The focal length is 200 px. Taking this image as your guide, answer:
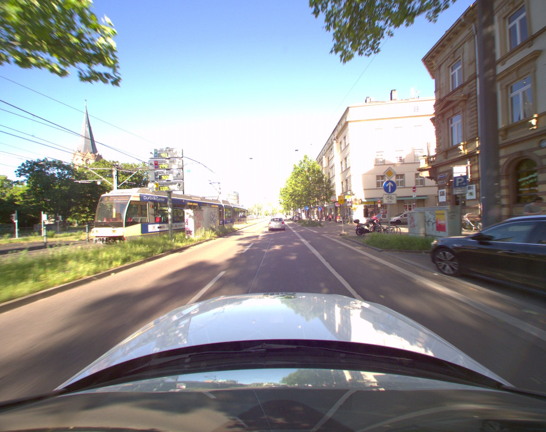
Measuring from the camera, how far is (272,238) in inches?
542

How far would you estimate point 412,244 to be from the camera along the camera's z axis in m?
8.04

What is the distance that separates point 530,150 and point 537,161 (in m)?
0.64

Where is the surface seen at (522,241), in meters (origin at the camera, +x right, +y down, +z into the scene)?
(4.15, 0.44, 3.44)

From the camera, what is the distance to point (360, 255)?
7428mm

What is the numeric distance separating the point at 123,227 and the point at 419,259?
1336cm

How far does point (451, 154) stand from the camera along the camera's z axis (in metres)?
14.4

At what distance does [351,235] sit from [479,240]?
10345mm

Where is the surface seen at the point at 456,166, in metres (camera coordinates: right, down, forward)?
(11.43, -3.04, 13.01)

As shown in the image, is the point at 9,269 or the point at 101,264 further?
the point at 101,264

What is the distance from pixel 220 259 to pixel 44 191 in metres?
49.8

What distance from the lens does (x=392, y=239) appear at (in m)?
8.61

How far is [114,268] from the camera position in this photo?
5653 millimetres

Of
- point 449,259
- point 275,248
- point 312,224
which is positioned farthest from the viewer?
point 312,224

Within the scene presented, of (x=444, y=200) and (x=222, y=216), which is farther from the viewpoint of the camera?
(x=222, y=216)

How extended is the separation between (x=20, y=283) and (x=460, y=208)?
12.5 metres

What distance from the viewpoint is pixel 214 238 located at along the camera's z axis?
538 inches

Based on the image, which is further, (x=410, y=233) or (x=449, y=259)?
(x=410, y=233)

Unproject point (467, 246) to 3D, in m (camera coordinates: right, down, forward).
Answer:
(4.07, 0.66, 4.35)

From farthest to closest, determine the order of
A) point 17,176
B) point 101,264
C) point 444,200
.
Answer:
point 17,176 > point 444,200 > point 101,264

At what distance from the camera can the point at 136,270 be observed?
585cm

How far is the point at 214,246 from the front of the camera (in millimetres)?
10500

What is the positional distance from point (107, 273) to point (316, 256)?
6286mm
